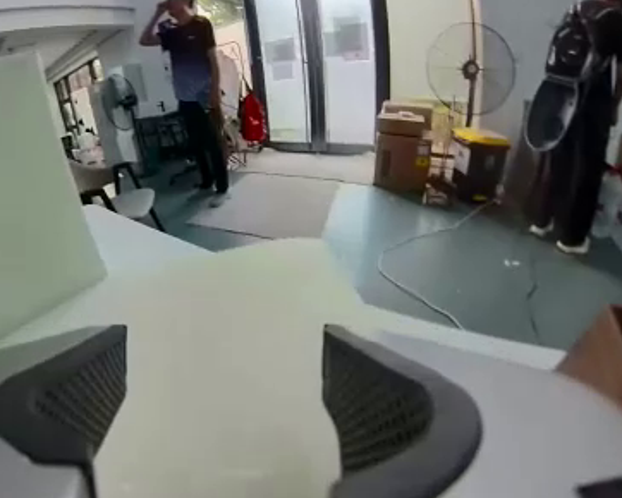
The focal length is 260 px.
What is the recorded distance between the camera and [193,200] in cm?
225.5

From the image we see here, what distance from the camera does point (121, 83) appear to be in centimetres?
271.4

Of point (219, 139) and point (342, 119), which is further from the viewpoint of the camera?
point (342, 119)

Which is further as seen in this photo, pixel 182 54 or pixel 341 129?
pixel 341 129

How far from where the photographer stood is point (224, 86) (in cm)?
251.0

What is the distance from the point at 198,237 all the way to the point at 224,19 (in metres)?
3.083

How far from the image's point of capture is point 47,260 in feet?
0.688

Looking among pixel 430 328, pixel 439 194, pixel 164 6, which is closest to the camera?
pixel 430 328

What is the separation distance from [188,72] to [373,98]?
2070 mm

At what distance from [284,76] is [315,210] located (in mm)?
1987

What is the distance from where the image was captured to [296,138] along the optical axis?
3263 millimetres

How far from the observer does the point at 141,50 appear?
268.3 centimetres

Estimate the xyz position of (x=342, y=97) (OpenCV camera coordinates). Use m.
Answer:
(0.463, -1.727, 2.793)

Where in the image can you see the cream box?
(255, 280)

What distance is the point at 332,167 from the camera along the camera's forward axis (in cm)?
281.6

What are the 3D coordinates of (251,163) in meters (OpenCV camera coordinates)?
(-0.691, -1.037, 3.000)

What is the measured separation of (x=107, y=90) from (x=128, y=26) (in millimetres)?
1159

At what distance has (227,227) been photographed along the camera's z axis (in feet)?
6.140
